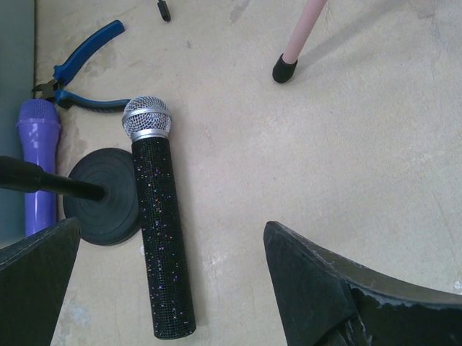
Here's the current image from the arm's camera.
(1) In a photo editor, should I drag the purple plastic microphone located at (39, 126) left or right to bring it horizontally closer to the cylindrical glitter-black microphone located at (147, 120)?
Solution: Right
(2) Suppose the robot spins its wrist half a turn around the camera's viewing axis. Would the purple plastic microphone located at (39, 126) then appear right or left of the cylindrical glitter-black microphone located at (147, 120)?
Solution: Right
